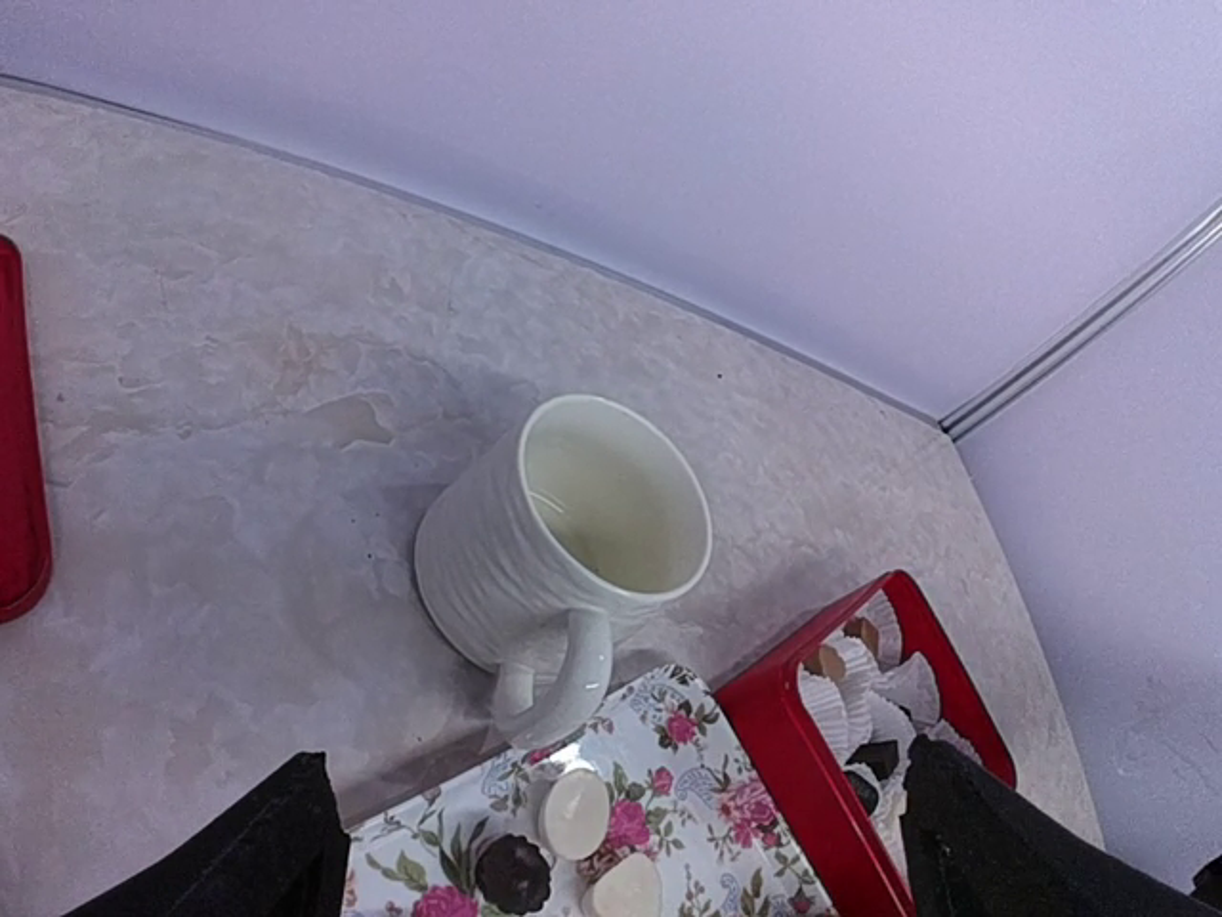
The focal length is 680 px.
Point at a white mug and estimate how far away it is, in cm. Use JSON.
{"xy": [579, 524], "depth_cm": 30.8}
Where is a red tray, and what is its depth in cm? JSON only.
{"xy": [778, 734], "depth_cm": 29.3}
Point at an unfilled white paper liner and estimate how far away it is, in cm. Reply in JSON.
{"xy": [909, 686], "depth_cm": 40.8}
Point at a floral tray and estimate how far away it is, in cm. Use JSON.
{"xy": [694, 807], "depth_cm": 28.6}
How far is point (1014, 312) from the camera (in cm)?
70.7
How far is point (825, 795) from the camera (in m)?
0.277
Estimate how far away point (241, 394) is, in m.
0.266
